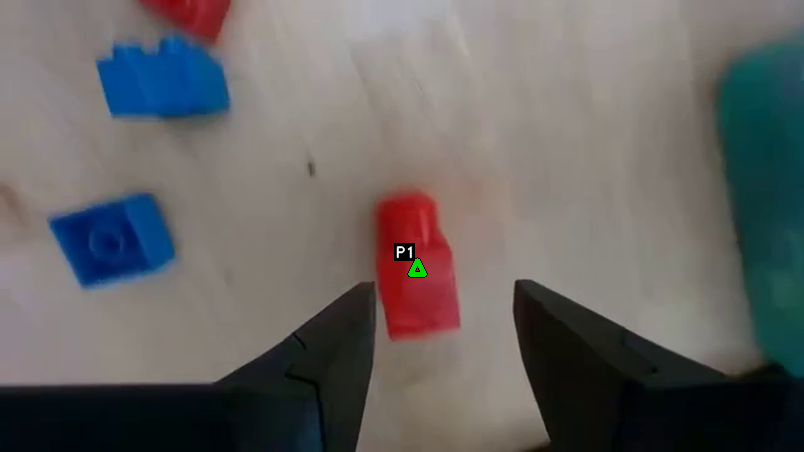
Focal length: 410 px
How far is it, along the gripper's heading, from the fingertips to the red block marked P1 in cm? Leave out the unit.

5.2

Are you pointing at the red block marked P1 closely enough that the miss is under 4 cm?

Yep.

